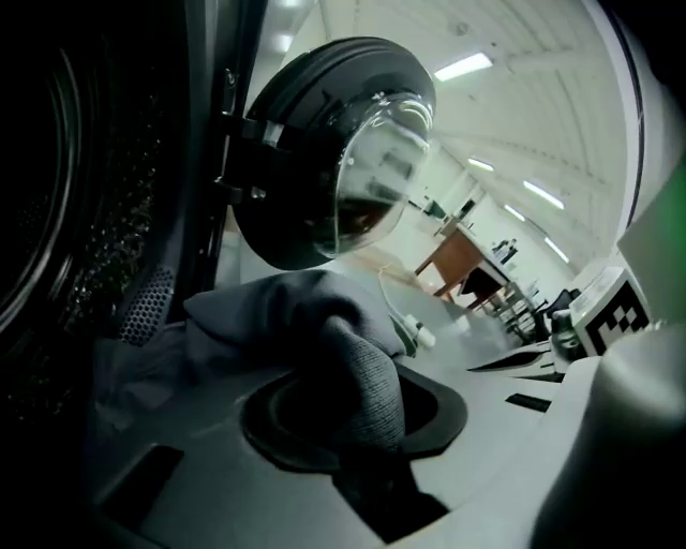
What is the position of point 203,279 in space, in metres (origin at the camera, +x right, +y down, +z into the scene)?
(-0.187, 0.007, 0.171)

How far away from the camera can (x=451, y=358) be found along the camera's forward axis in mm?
724

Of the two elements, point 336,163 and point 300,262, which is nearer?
point 336,163

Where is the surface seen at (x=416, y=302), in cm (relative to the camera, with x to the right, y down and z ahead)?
(41.9, 17.3, 92.4)

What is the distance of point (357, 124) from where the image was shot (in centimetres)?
13.1

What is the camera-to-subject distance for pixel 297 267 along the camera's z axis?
321mm

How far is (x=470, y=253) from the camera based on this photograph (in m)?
0.943

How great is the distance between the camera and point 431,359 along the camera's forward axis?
66.2 centimetres

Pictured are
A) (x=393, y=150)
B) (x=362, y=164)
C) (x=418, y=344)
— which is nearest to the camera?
(x=362, y=164)

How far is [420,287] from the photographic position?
128.4 centimetres

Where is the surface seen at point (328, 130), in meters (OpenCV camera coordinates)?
(-0.018, -0.141, 0.128)

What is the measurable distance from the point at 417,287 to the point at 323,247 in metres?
1.181

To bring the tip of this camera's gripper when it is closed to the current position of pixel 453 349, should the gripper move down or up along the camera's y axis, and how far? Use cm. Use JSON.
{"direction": "down", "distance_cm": 37.8}

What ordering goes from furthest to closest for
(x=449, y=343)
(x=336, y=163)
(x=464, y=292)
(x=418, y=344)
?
(x=464, y=292) > (x=449, y=343) > (x=418, y=344) > (x=336, y=163)

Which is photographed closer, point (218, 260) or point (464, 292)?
point (218, 260)

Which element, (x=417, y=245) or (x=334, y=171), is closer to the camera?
(x=334, y=171)

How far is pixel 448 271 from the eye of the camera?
1.090 m

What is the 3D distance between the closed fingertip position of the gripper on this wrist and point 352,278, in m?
0.697

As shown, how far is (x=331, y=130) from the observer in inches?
5.07

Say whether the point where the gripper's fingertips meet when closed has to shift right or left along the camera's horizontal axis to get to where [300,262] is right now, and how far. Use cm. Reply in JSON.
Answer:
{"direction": "left", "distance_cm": 9.6}

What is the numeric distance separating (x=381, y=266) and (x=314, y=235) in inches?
40.80

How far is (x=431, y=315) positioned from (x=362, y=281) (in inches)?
19.22

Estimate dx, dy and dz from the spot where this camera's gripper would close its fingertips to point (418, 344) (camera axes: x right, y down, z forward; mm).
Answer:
(329, 278, 581)

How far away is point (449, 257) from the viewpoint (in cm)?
111.1

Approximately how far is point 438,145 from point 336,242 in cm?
678.0

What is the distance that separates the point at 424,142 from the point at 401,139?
0.117 metres

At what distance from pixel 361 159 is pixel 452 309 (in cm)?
129.4
